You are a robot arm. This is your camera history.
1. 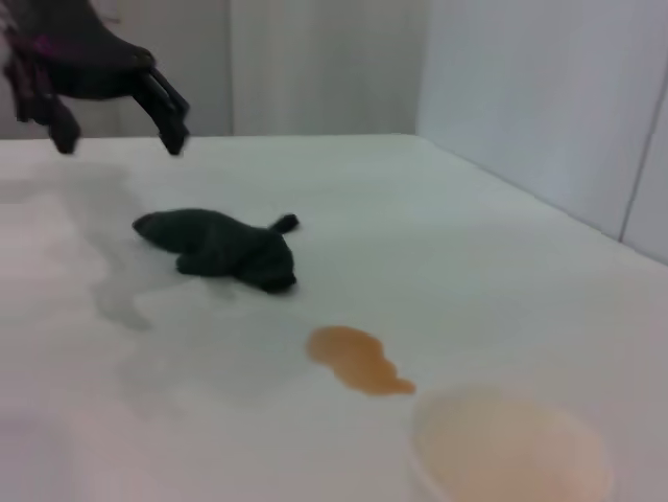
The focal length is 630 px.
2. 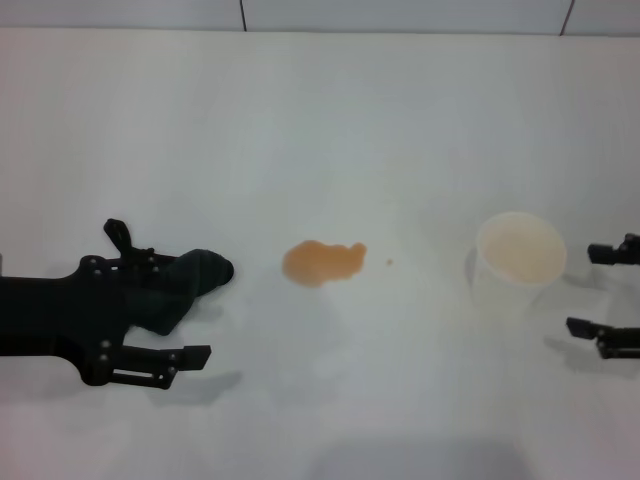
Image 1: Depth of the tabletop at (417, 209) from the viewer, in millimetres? 645 mm
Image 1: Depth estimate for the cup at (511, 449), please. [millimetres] 335 mm
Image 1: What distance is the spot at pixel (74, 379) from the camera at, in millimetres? 354 mm
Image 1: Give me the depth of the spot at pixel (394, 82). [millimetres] 1226 mm
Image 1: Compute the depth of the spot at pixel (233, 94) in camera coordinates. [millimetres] 1867 mm
